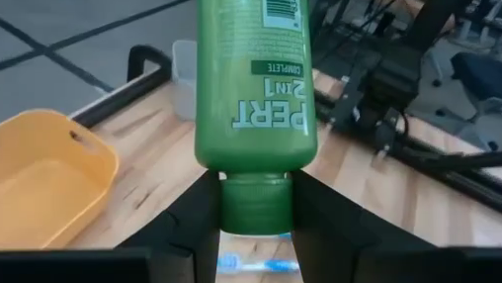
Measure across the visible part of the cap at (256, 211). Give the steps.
True size ≈ 1.7 cm
Edge pixels: (256, 173), (256, 234)
Apparent size = 234 - 173 = 61 px
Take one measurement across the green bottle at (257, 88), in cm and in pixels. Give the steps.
True size ≈ 3.4 cm
Edge pixels: (197, 88), (312, 88)
Apparent size = 312 - 197 = 115 px
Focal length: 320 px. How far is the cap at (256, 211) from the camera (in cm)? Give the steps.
Distance = focal length · true size / apparent size = 320 · 1.7 / 61 = 8.9 cm
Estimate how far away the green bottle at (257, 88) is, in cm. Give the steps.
Distance = focal length · true size / apparent size = 320 · 3.4 / 115 = 9.5 cm
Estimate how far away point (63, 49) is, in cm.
208.1
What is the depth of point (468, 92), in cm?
187.1
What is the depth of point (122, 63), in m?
2.113
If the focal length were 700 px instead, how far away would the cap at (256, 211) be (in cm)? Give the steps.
Distance = focal length · true size / apparent size = 700 · 1.7 / 61 = 19.5 cm
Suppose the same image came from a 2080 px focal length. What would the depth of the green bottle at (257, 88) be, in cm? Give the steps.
Distance = focal length · true size / apparent size = 2080 · 3.4 / 115 = 61.5 cm
